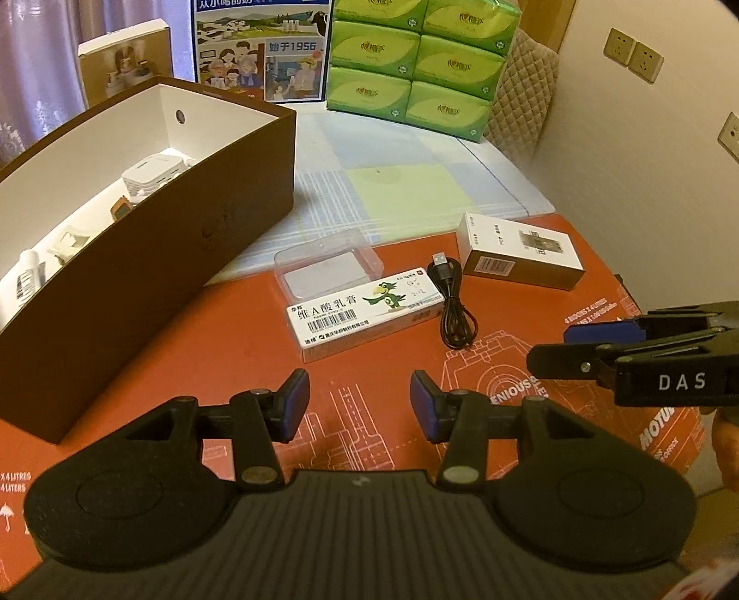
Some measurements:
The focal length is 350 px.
<question>Tell me the distance between the camera and the point at (147, 487). I need it in cm. Answer in JSON.</question>
<answer>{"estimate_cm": 4.9}</answer>
<question>From where this photo was taken, how far away is the point at (133, 257)? I need it in cm. Answer in JSON.</question>
<answer>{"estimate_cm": 19.4}</answer>
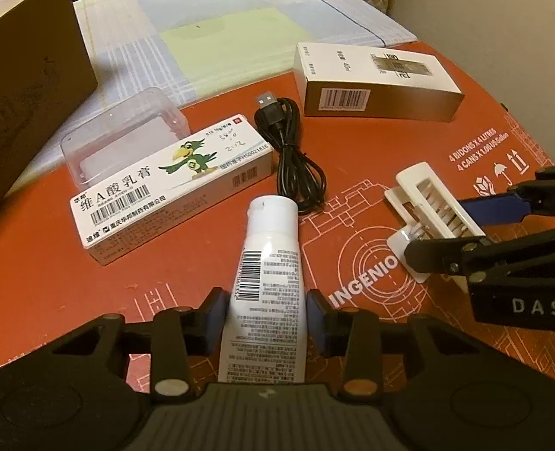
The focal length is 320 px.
<question>Tell me the distance between the camera and the point at (465, 372). I need it in cm. Answer in JSON.</question>
<answer>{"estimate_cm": 5.9}</answer>
<question>From where this photo was taken, how far away is the point at (178, 40)? I need it in cm. Answer in JSON.</question>
<answer>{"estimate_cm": 28.4}</answer>
